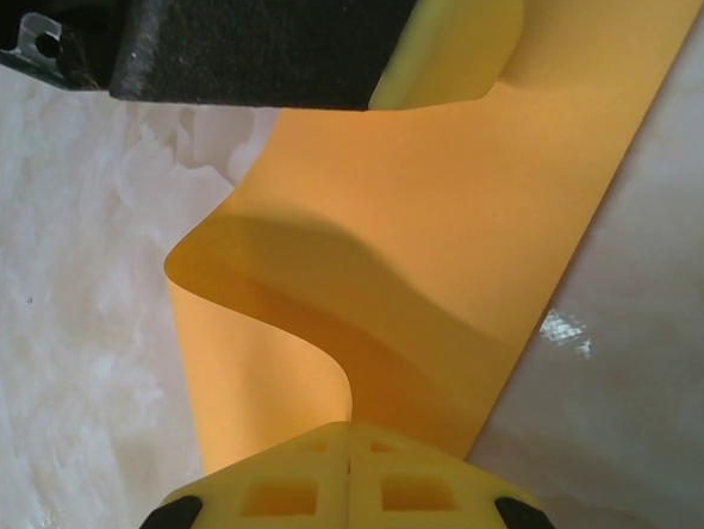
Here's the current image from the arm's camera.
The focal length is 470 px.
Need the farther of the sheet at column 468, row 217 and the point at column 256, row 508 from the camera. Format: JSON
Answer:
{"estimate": "sheet at column 468, row 217"}
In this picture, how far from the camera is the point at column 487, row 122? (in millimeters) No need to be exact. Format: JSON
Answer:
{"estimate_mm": 106}
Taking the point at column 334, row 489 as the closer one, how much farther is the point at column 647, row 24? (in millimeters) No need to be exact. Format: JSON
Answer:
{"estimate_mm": 27}
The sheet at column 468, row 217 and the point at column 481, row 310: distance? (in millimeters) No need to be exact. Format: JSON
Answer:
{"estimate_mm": 21}
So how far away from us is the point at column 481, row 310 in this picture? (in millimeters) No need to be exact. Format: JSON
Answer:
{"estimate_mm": 103}
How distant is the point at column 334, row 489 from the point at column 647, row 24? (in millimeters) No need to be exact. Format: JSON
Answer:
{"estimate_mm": 103}
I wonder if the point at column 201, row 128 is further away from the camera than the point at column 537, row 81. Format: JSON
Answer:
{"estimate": true}
